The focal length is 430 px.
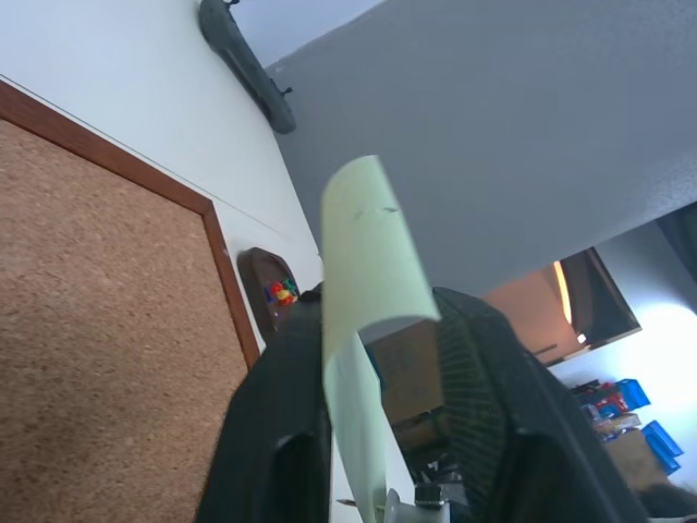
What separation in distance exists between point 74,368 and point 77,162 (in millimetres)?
98

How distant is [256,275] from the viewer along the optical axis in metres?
0.33

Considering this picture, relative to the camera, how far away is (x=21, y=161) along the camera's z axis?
0.16m

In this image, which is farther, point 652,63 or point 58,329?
point 652,63

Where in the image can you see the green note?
(364, 274)

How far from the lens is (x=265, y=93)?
645 millimetres

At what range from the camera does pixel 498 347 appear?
6.7 cm

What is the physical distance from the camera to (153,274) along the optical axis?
20.3cm

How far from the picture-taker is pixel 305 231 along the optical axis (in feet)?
2.01

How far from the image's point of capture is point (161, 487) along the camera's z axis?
15.2 cm

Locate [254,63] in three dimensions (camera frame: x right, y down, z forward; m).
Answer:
(-0.134, -0.287, 0.598)

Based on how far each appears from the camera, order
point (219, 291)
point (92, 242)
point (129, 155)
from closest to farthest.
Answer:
point (92, 242) < point (129, 155) < point (219, 291)

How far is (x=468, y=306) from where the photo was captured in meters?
0.08

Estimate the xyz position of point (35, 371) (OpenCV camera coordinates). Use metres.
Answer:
(-0.095, 0.032, 0.128)

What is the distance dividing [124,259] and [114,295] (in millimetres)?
22

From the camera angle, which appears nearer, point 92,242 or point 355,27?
point 92,242

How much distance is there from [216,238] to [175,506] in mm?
168

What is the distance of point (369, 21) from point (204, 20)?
345 mm
